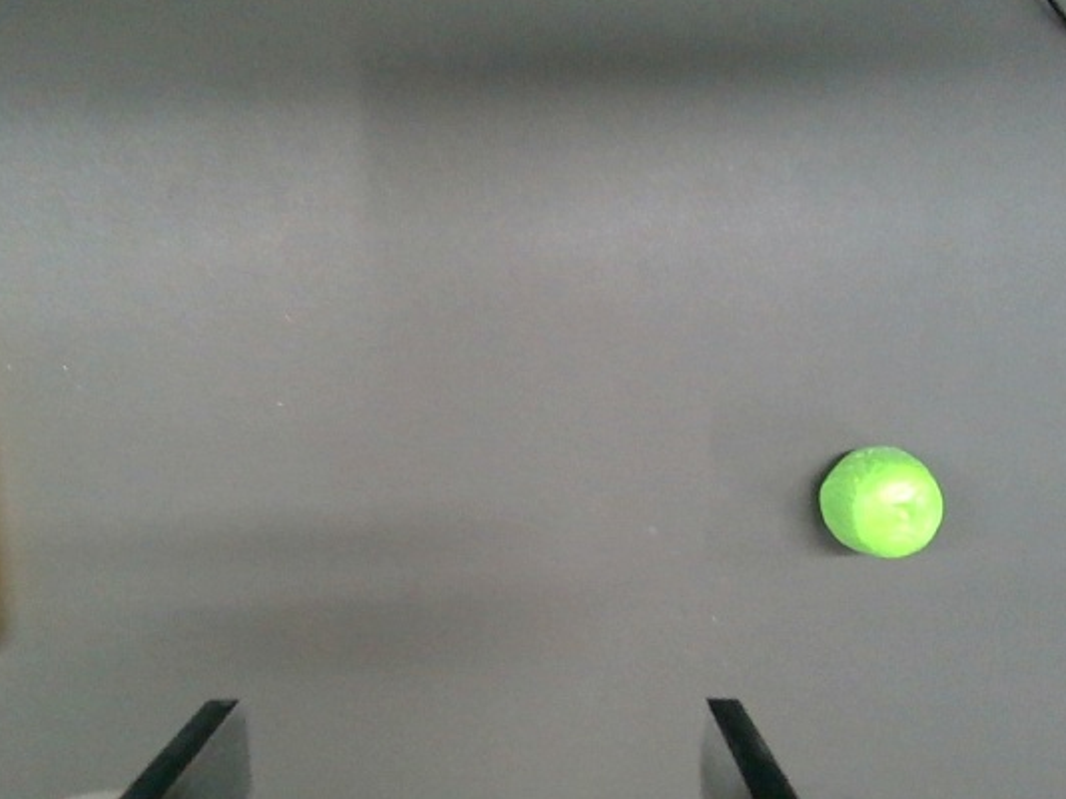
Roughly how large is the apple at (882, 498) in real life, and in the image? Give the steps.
Real span ~ 7.4 cm
Endpoints: (856, 552), (906, 452)
Span in pixels = sqrt((906 - 856)**2 + (552 - 452)**2) = 112 px
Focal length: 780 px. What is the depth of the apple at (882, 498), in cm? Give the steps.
Depth = focal length * real span / span in pixels = 780 * 7.4 / 112 = 51.5 cm
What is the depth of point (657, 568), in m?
0.582
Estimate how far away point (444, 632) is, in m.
0.597
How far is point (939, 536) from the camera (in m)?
0.570
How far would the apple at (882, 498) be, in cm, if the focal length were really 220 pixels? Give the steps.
Depth = focal length * real span / span in pixels = 220 * 7.4 / 112 = 14.5 cm
